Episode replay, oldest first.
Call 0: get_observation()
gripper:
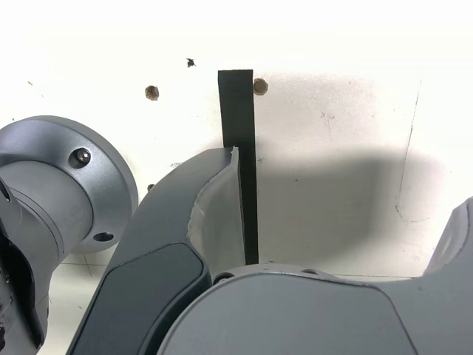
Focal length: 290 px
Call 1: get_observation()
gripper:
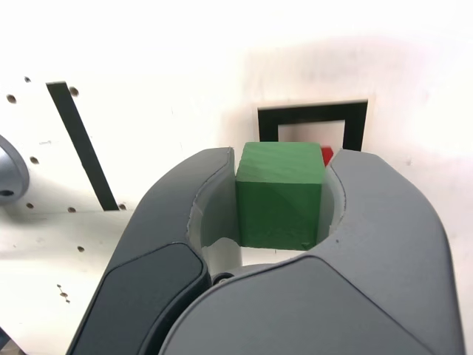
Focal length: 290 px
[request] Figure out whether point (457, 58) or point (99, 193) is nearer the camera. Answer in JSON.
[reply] {"result": "point (457, 58)"}
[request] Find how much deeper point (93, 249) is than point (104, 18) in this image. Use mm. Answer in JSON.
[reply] {"result_mm": 148}
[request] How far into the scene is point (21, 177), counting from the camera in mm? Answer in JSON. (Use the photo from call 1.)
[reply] {"result_mm": 312}
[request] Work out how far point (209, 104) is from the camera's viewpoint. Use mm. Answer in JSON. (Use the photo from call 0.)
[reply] {"result_mm": 173}
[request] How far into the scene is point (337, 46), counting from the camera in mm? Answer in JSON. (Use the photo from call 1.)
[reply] {"result_mm": 232}
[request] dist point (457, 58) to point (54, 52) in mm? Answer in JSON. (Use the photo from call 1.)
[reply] {"result_mm": 337}
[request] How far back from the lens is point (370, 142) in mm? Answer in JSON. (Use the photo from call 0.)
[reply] {"result_mm": 173}
